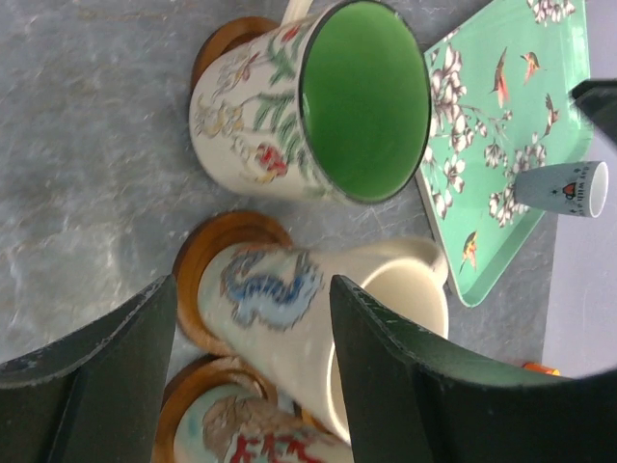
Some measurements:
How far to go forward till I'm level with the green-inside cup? 0.156 m
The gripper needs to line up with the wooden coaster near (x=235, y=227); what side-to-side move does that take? left by 0.014 m
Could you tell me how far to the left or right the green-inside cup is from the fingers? right by 0.068 m
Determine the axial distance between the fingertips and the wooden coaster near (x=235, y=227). 0.115 m
